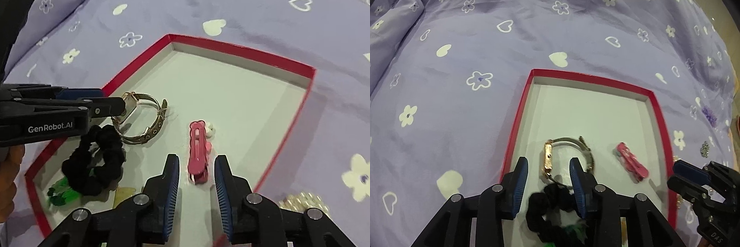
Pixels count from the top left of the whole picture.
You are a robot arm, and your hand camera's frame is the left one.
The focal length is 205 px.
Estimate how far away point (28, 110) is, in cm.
9.7
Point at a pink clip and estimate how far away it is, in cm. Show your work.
Location: (198, 149)
Opposite edges: (189, 151), (210, 152)
Apparent span = √((210 - 189)² + (152 - 151)²) = 21 px
Actual span ≈ 1.8 cm
Distance = focal length · actual span / apparent span = 205 · 1.8 / 21 = 17.6 cm
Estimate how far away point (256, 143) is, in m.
0.173
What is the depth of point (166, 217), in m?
0.074
